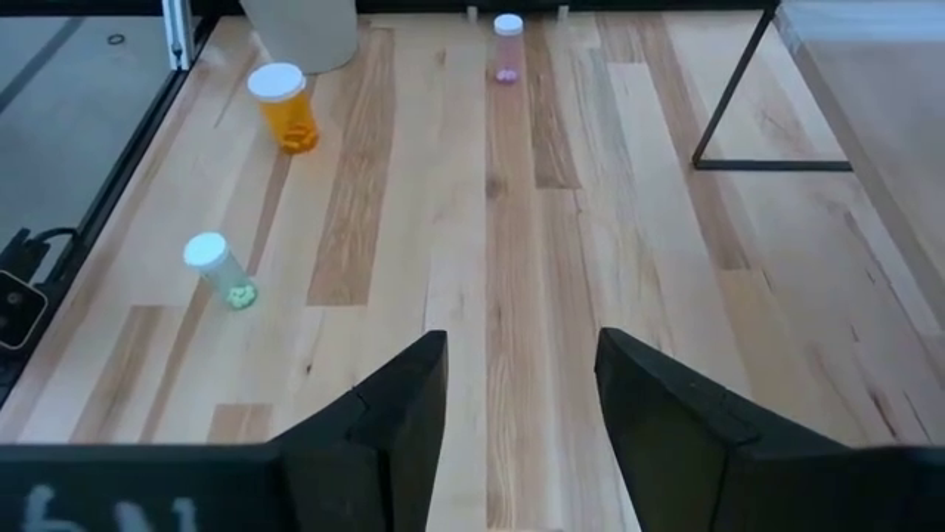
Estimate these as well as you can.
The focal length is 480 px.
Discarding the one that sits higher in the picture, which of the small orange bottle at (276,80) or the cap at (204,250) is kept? The cap.
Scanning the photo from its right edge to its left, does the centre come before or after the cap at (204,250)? Before.
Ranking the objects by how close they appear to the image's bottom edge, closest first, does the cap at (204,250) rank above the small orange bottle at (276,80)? Yes.
